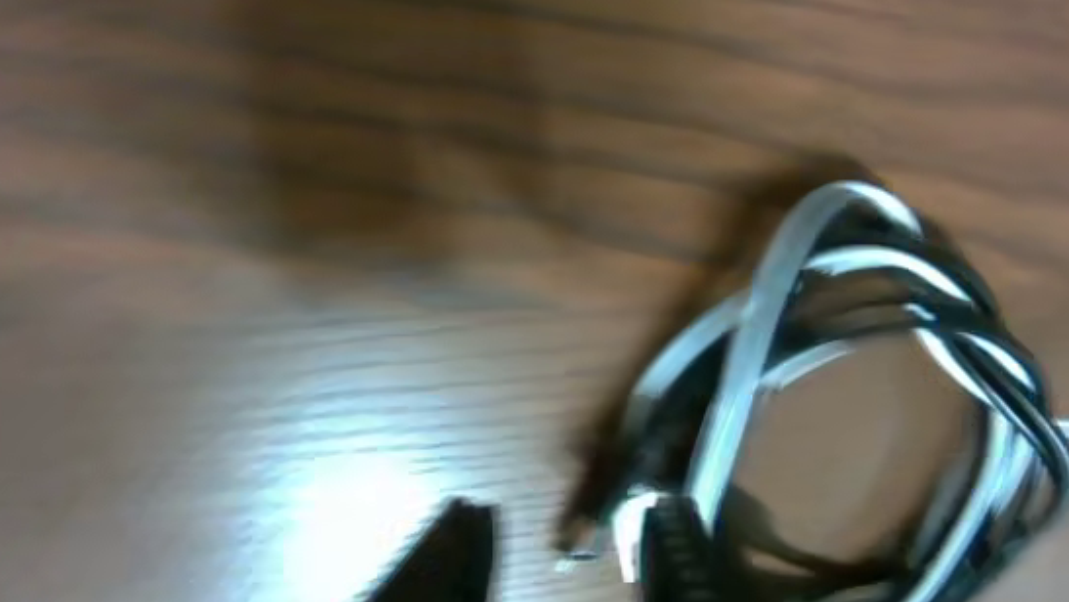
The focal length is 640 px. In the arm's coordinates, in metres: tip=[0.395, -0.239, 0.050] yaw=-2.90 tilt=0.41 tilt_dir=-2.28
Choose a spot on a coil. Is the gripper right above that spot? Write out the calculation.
Coil: at (878, 407)
Going straight down, the gripper lands at: (485, 402)
Error right in the picture: about 0.116 m
Error up in the picture: about -0.014 m
Picture right, in the arm's axes = (cos(yaw), sin(yaw)) = (cos(-2.90), sin(-2.90)) = (-0.971, -0.239)
Picture up, in the arm's axes = (-sin(yaw), cos(yaw)) = (0.239, -0.971)
Move = error right * picture right + error up * picture up = 0.116 * (-0.971, -0.239) + (-0.014) * (0.239, -0.971) = (-0.116, -0.014) m
New position = tip + move = (0.395, -0.239) + (-0.116, -0.014) = (0.279, -0.253) m
Length of the move = sqrt((-0.116)^2 + (-0.014)^2) = 0.117 m
Lined up (within 0.02 m)? 0.117 >= 0.02, so no
